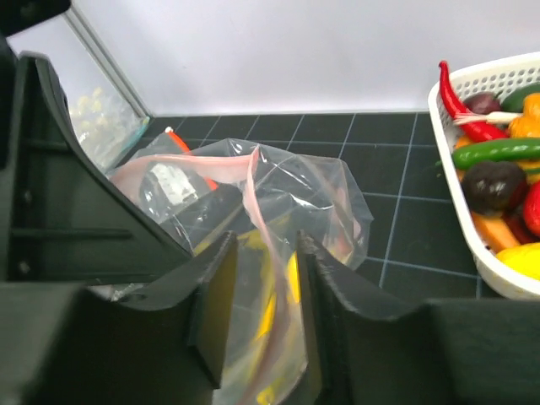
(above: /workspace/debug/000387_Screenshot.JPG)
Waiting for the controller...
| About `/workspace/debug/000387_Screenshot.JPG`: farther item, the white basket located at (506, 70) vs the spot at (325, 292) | The white basket located at (506, 70). |
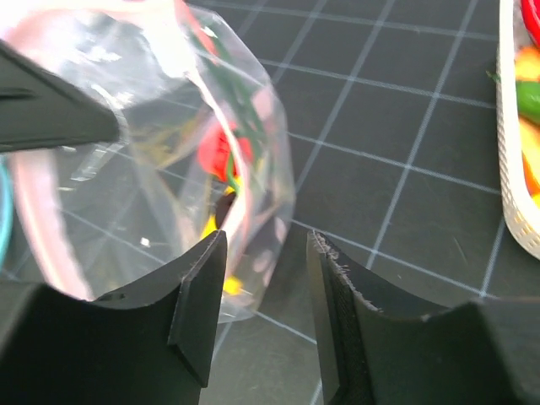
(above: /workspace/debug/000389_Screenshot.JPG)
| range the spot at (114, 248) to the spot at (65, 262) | 272 millimetres. |
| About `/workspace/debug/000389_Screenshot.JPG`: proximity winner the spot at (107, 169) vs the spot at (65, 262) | The spot at (65, 262). |
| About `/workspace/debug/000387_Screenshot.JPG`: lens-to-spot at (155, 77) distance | 778 millimetres. |
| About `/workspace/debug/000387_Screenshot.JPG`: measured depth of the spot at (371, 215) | 471 millimetres. |
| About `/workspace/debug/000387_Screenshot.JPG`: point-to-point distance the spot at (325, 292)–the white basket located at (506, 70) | 538 millimetres. |
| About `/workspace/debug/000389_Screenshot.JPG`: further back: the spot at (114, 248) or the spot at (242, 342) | The spot at (114, 248). |
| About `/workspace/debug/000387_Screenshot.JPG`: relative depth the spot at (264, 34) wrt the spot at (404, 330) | 553 millimetres. |
